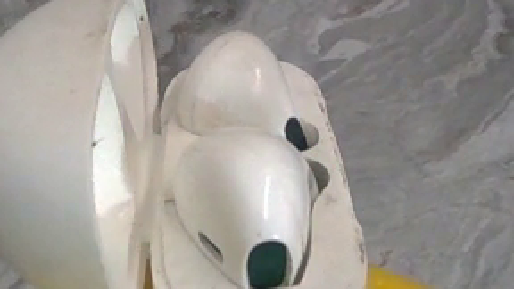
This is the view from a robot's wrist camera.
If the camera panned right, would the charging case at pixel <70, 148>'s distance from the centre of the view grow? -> yes
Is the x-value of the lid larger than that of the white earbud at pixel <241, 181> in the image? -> no
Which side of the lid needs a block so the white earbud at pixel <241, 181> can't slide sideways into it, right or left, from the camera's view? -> right
